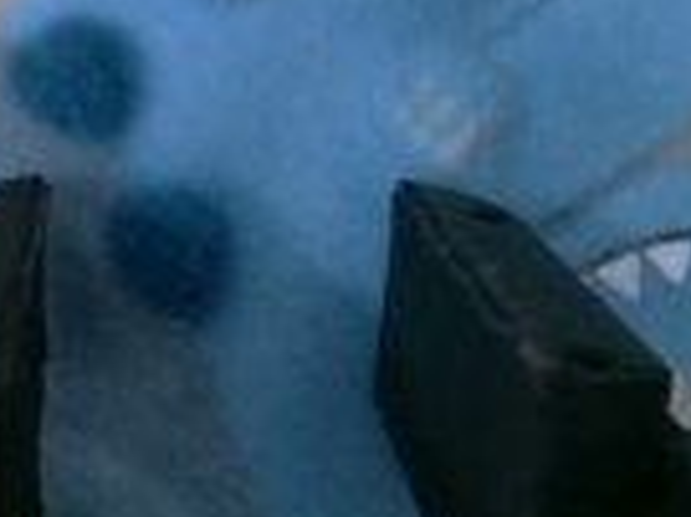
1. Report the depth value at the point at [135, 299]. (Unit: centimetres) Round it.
~10 centimetres
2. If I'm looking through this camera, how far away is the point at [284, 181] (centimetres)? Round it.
~11 centimetres
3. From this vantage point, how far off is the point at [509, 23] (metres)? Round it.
~0.11 metres
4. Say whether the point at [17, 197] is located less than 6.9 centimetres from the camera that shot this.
No
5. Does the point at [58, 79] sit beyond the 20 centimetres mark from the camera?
No
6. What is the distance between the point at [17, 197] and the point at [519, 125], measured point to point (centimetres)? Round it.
~5 centimetres
